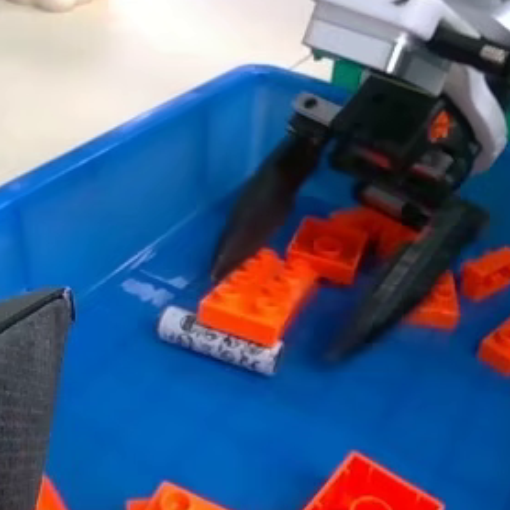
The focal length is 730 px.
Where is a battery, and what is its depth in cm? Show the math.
Position in the image: (219, 343)
Opposite edges: (158, 320), (276, 360)
Span in pixels = √((276 − 158)² + (360 − 320)²) = 125 px
Actual span ≈ 4.7 cm
Distance from the camera = focal length × actual span / span in pixels = 730 × 4.7 / 125 = 27.4 cm
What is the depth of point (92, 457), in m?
0.23
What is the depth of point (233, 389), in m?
0.26
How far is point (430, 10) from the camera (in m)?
0.22
